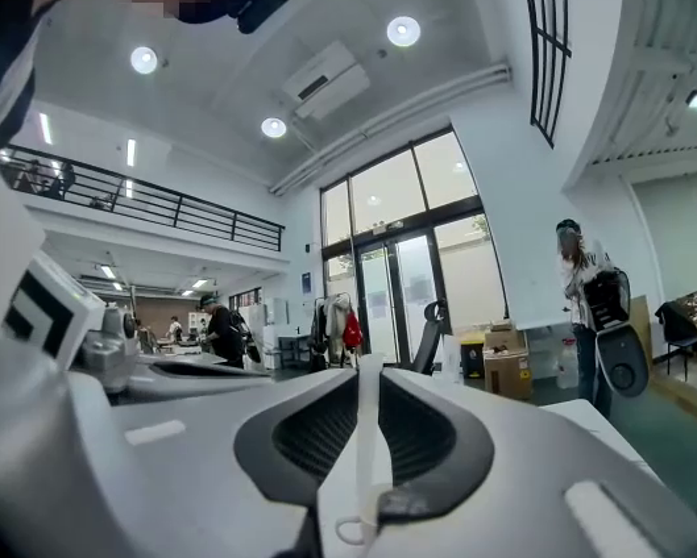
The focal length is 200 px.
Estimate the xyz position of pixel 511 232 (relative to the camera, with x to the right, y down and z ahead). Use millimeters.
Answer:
(2200, -629, 2144)

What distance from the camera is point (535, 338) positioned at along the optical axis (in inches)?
68.28

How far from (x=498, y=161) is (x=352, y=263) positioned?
129.01 inches

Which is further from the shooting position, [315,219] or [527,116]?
[315,219]

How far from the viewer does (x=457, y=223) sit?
291.6 centimetres

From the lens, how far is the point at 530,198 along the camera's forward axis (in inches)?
77.01

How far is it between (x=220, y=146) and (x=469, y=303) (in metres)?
6.537

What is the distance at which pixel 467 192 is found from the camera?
279.7 centimetres

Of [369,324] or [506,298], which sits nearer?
[506,298]

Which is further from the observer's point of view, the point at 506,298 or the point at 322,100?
the point at 322,100

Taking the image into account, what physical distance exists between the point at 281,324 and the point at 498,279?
15.337 feet

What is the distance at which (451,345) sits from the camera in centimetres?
248.5

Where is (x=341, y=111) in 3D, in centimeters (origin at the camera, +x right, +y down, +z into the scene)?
(-23.1, -379.2, 369.6)

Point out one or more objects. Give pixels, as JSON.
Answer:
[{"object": "thin white straw", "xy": [362, 452]}]

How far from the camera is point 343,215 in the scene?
459.5 centimetres

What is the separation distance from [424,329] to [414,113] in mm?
3961

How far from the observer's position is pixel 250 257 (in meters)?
4.482

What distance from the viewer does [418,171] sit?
11.109 feet
